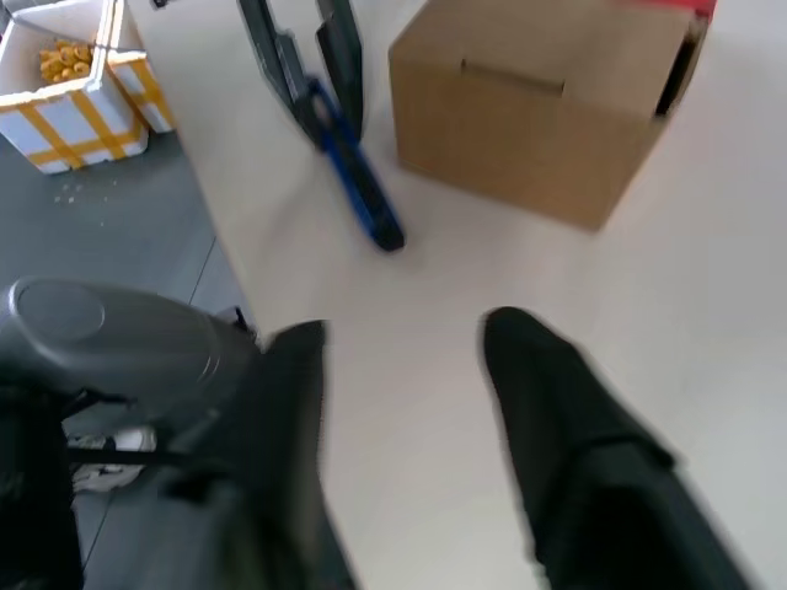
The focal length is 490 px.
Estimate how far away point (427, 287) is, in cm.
20.6
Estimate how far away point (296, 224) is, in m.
0.23
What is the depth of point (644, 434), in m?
0.06
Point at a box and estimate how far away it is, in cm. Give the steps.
Location: (534, 105)
Edges: (397, 40), (663, 127)
Size in the image = √((663 − 397)² + (127 − 40)²) = 280 px
Actual size ≈ 9.8 cm
Distance = focal length × actual size / size in the image = 490 × 9.8 / 280 = 17.1 cm
